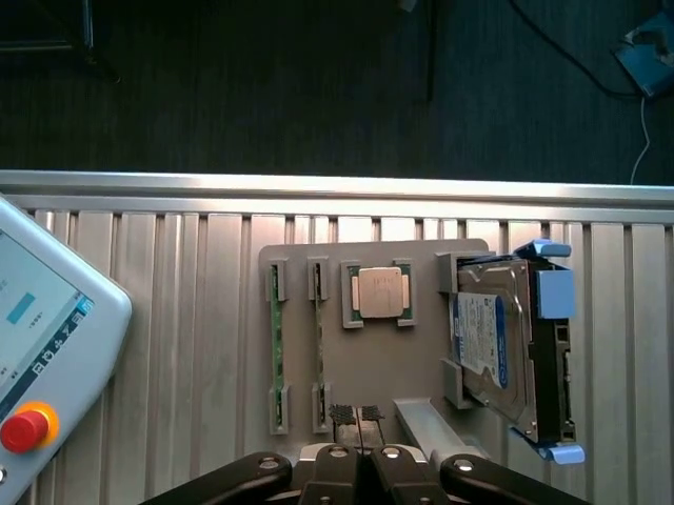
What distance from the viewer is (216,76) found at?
1.264m

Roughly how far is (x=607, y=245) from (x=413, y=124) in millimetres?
971

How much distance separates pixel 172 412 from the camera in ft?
1.212

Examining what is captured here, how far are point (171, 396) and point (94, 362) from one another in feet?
0.237

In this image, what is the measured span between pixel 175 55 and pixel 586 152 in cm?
131.8

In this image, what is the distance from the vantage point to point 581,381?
38.3 centimetres

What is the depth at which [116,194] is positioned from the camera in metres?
0.383

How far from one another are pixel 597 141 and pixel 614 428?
120.9 cm

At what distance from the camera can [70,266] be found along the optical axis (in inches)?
13.20

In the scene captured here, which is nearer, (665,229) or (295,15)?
(665,229)

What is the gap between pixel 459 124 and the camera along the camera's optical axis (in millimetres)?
1284

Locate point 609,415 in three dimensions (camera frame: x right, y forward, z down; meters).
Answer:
(0.254, 0.382, 0.147)

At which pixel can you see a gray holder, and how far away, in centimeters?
(369,368), 36.9 centimeters

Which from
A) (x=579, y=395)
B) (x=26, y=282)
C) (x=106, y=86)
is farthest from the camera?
(x=106, y=86)

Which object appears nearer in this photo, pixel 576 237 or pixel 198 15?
pixel 576 237

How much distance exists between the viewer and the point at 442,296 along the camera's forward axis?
0.375 metres

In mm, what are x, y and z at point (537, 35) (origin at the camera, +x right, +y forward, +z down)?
(654, 1331, -722)

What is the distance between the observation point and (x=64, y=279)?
33.6 cm
